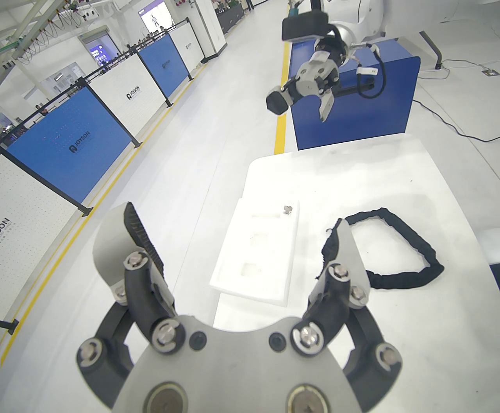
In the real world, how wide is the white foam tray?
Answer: 20.4 cm
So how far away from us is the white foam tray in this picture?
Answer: 50.9 cm
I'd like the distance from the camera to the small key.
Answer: 55.0 cm
